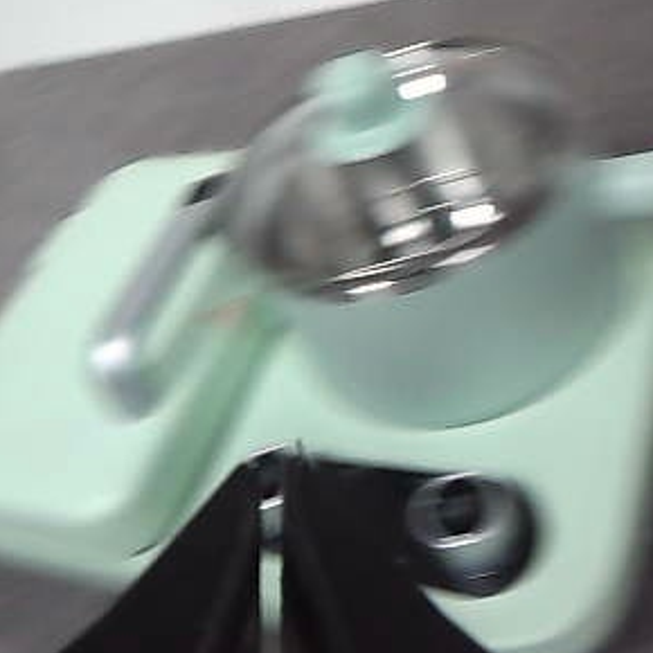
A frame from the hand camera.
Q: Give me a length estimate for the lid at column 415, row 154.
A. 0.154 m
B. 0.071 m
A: A
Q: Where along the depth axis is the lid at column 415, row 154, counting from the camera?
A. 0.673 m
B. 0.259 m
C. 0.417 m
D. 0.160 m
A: C
